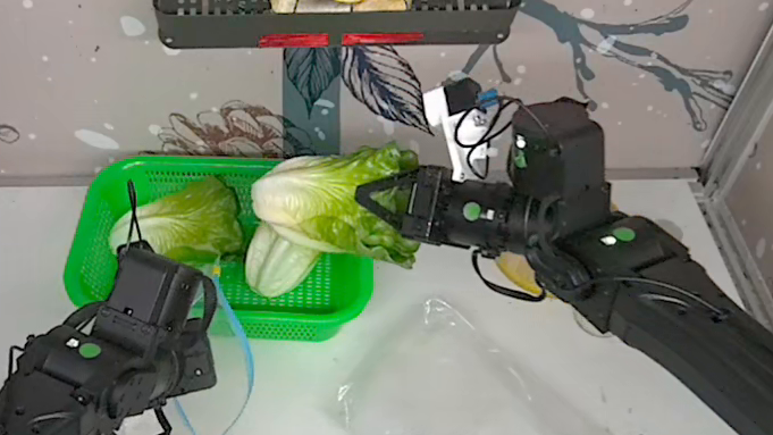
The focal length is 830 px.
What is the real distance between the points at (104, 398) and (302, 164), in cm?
35.2
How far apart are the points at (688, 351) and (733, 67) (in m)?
0.799
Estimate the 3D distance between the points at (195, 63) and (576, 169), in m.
0.664
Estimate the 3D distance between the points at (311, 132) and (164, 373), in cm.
62.8
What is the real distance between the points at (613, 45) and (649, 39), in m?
0.047
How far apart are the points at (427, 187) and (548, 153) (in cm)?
11.8
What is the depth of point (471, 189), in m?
0.704
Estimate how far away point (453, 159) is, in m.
0.712
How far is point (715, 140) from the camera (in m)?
1.227
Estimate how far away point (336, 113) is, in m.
1.212
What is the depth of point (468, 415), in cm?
93.9
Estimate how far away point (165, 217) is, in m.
1.072
